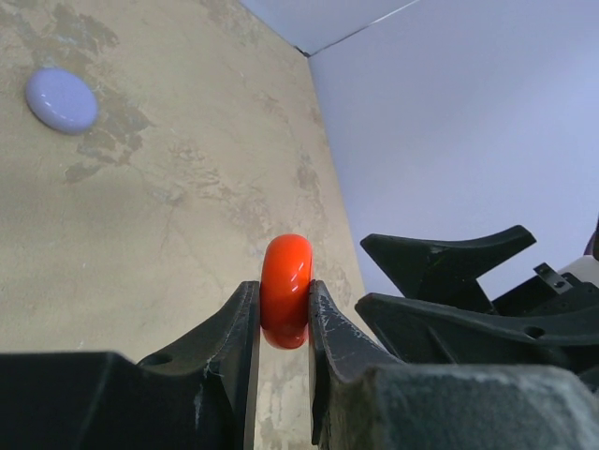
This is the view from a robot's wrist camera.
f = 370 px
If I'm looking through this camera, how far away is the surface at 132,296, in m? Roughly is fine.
Roughly 0.31 m from the viewpoint.
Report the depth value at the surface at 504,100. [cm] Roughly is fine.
Roughly 67 cm.
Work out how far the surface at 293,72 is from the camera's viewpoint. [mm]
It's 731 mm away.
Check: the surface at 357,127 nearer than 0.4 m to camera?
No.
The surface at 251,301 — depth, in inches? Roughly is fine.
It's roughly 5 in from the lens.
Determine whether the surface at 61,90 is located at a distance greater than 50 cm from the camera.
No.
